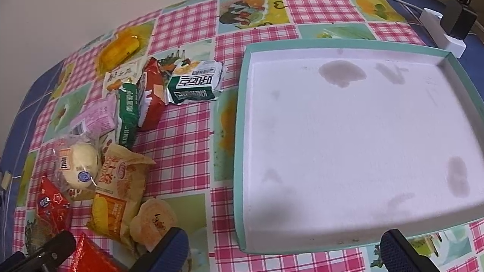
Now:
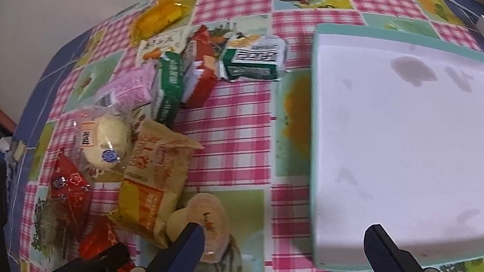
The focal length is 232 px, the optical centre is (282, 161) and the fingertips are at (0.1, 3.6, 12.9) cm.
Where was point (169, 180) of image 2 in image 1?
[129, 191]
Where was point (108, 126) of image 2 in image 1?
[81, 151]
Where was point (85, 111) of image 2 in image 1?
[62, 140]
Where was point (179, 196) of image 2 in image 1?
[139, 204]
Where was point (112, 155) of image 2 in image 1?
[86, 176]
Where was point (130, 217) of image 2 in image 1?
[101, 224]
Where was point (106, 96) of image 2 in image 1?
[78, 126]
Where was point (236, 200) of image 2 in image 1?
[182, 204]
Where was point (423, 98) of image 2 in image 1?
[352, 97]
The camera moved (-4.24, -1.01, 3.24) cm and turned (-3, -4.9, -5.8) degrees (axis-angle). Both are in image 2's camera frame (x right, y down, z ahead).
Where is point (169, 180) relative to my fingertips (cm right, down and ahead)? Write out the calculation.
Match in image 1: (129, 191)
Lens distortion: too large to triangulate
Estimated depth ≈ 16.6 cm
Right of the camera ≈ -8.8 cm
Down from the camera ≈ 1.5 cm
Offset = (right, down, depth) − fingertips = (-8.8, 1.5, 16.6) − (0.1, 3.6, 12.9) = (-8.9, -2.1, 3.7) cm
If I closed now, would that point be between the fingertips? no
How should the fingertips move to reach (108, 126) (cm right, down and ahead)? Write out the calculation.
Match in image 1: (81, 151)
Lens distortion: too large to triangulate
Estimated depth ≈ 17.8 cm
Right of the camera ≈ -17.0 cm
Down from the camera ≈ -3.5 cm
Offset = (right, down, depth) − fingertips = (-17.0, -3.5, 17.8) − (0.1, 3.6, 12.9) = (-17.1, -7.1, 4.9) cm
If I closed now, would that point be between the fingertips? no
